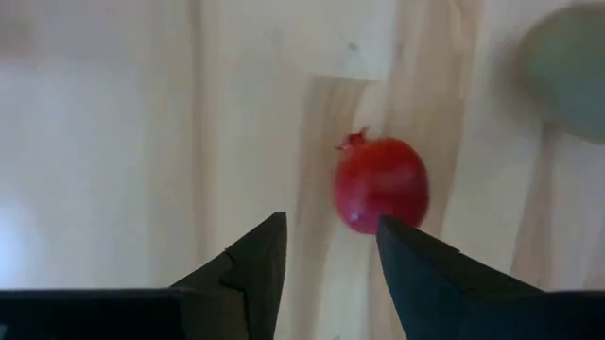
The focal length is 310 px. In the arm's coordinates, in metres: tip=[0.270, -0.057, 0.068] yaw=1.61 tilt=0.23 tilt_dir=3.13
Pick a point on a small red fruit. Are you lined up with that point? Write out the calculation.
Small red fruit: pixel (381, 179)
Spot straight below the gripper: (322, 193)
Offset right in the picture ≈ 0.023 m
Offset up in the picture ≈ 0.014 m
Picture right, in the arm's axes = (cos(yaw), sin(yaw)) = (cos(1.61), sin(1.61)) = (-0.039, 0.999)
Picture up, in the arm's axes = (-sin(yaw), cos(yaw)) = (-0.999, -0.039)
Move = offset right · picture right + offset up · picture up = 0.023 · (-0.039, 0.999) + 0.014 · (-0.999, -0.039) = (-0.015, 0.022) m
New position = tip + move = (0.270, -0.057) + (-0.015, 0.022) = (0.255, -0.035) m
Length of the move = √((-0.015)² + 0.022²) = 0.027 m
Lined up (within 0.02 m)? 0.027 ≥ 0.02, so no
